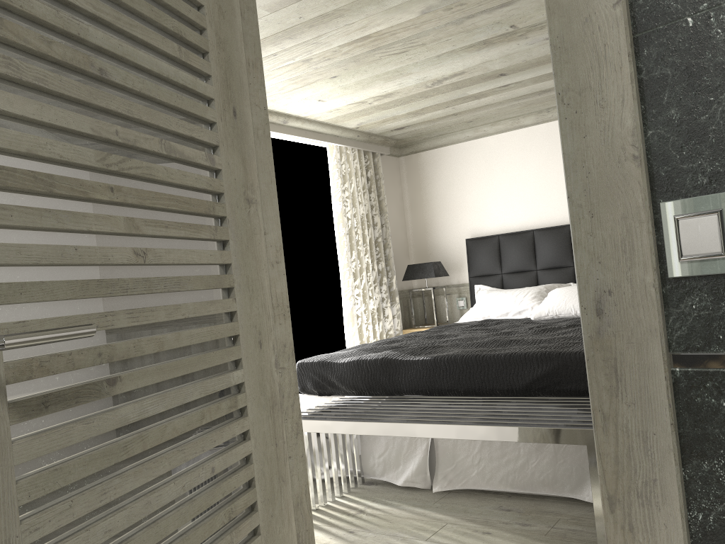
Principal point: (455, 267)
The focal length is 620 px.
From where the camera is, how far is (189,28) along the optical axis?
1.64 metres

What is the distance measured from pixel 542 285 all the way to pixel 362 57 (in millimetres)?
2821

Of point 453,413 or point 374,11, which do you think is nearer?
point 453,413

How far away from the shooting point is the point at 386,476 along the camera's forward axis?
12.5 ft

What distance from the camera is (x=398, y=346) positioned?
4.38 m

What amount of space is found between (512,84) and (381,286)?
2.53m

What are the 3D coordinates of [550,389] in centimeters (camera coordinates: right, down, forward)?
(51, 66, 331)

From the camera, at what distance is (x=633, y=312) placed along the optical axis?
1.08 meters

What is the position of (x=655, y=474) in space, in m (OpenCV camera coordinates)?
(0.35, 0.36, 1.07)

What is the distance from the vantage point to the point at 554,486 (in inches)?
129

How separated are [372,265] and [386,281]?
243mm

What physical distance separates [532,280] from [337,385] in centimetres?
282

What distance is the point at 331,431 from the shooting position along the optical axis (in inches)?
128

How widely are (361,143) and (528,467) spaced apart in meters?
4.07

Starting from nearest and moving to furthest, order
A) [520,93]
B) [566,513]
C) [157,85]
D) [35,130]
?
[35,130] < [157,85] < [566,513] < [520,93]

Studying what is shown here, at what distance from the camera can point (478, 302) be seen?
615cm

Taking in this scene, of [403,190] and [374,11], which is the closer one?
[374,11]

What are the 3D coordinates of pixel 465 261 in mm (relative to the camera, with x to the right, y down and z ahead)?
(114, -71, 6874)

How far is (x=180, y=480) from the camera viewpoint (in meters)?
1.40

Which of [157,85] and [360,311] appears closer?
[157,85]

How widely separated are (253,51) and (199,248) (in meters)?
0.75

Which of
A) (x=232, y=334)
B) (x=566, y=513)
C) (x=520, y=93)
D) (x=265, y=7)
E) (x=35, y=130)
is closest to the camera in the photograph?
(x=35, y=130)

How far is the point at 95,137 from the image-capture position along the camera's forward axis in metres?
1.27
